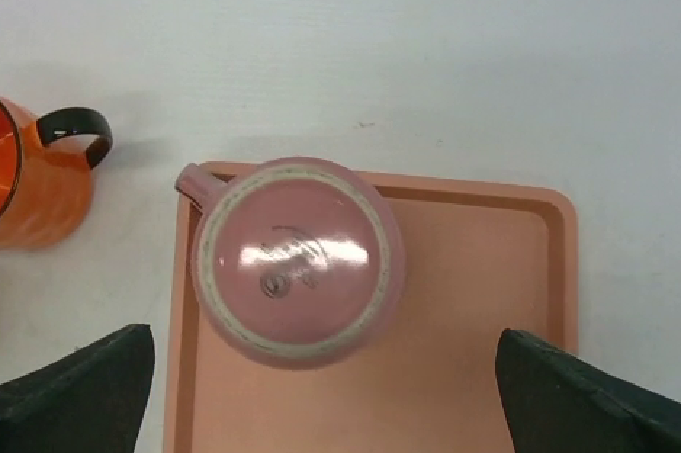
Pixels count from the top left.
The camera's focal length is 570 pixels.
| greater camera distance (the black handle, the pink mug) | black handle |
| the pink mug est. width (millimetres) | 84 |
